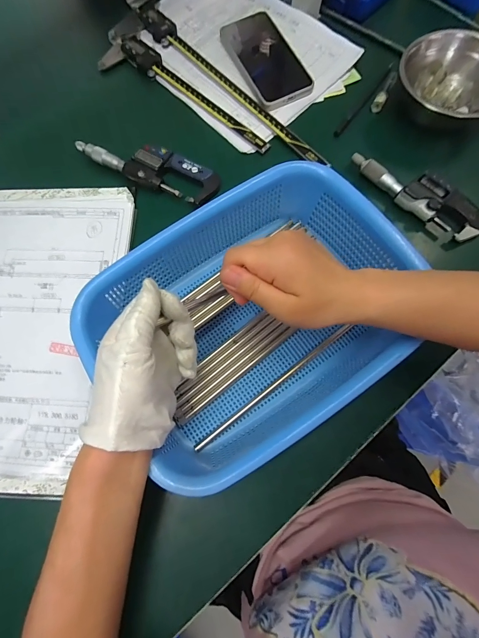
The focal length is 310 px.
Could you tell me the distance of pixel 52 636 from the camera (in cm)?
18.3

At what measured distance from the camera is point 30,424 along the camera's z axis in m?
0.286

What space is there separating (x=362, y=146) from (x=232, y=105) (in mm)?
182

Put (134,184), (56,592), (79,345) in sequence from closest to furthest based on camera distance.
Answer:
(56,592), (79,345), (134,184)

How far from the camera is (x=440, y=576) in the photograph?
0.199 metres

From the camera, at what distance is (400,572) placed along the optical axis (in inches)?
8.27

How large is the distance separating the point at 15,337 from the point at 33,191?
193mm

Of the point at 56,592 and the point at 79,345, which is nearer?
the point at 56,592

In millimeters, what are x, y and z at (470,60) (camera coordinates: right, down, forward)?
(263, -298, 384)

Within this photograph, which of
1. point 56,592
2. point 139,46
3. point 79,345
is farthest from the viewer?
point 139,46

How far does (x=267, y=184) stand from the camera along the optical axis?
0.308 metres

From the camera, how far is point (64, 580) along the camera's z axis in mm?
187

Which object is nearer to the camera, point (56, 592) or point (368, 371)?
point (56, 592)

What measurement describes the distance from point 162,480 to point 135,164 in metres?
0.344

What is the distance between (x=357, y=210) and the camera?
0.303 m

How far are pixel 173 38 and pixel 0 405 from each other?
1.708 ft

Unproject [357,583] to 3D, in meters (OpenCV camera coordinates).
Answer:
(0.080, 0.181, 0.219)

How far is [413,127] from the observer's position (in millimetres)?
430

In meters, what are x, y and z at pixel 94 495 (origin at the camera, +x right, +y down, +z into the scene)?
(-0.094, 0.113, 0.189)

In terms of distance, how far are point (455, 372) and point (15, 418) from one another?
2.402 feet

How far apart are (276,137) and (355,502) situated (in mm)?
444

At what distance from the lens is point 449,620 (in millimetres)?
179

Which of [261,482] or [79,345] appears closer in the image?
[79,345]
